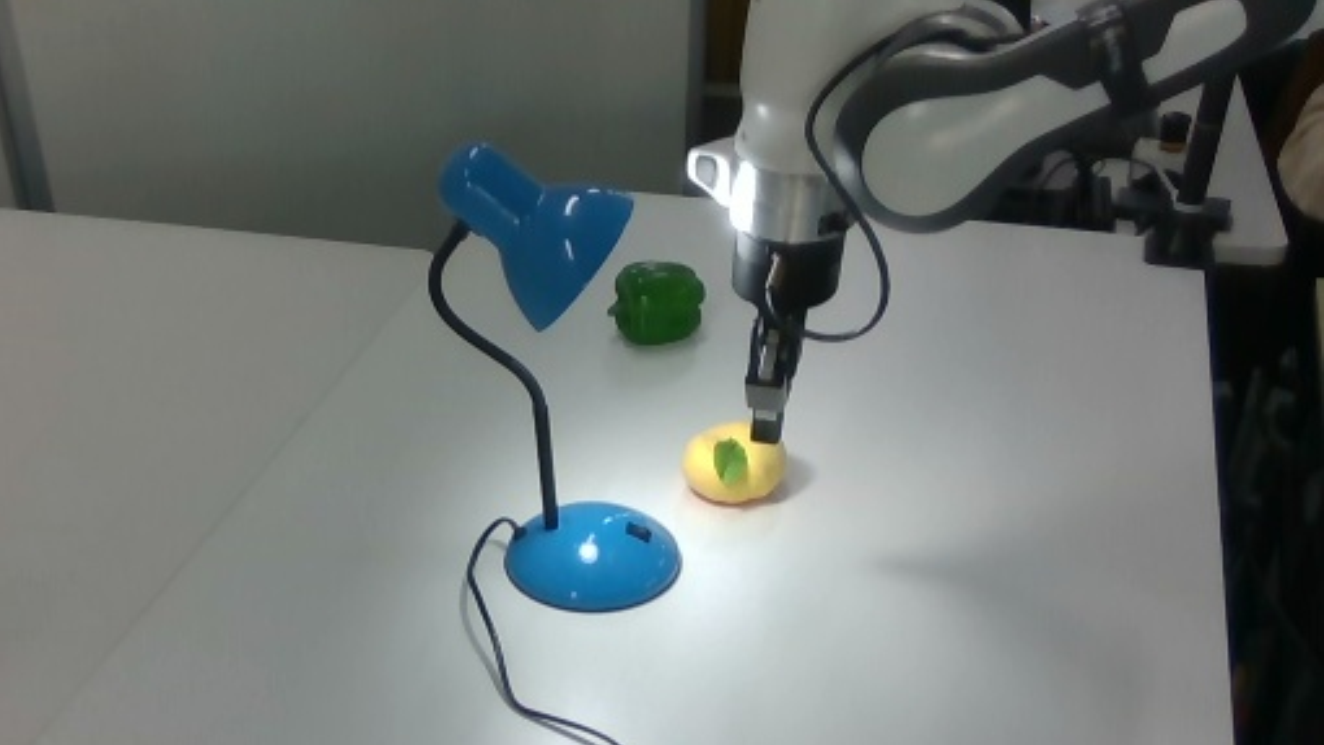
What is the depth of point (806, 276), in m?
1.070
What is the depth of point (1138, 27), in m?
0.841
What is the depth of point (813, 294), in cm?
108.1
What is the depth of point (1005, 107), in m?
0.875
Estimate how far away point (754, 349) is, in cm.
113.3
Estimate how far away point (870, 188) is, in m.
0.920
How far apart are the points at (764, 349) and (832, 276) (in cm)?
6.6
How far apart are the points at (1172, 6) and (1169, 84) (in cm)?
4.1
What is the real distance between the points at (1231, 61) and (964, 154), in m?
0.141
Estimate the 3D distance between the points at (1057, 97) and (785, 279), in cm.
24.0
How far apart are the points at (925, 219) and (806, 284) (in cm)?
15.7
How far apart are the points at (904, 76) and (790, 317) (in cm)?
22.6
